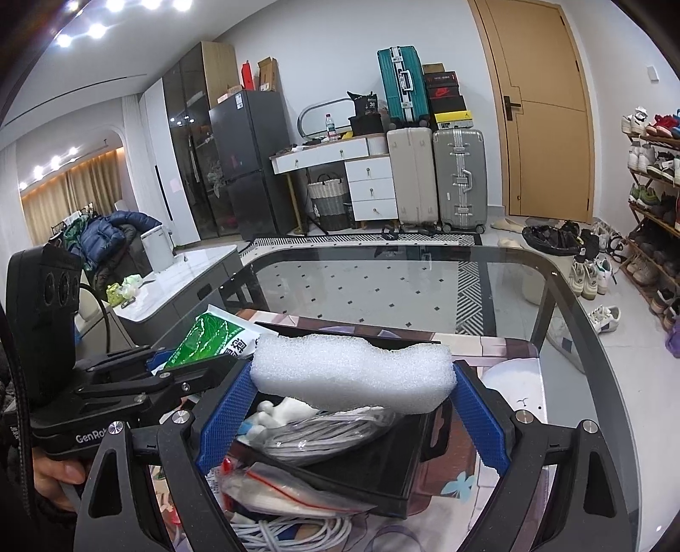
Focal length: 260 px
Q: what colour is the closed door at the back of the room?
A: Light brown / tan
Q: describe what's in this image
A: A gripper is over a cluttered glass-topped table with cables and bags on it, in a room with suitcases, a white dresser, a dark fridge, a door and a rack of shoes.
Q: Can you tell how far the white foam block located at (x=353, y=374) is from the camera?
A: Approximately 0.10 m.
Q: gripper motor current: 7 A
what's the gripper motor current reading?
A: 7 A
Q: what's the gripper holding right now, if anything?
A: A white foam piece
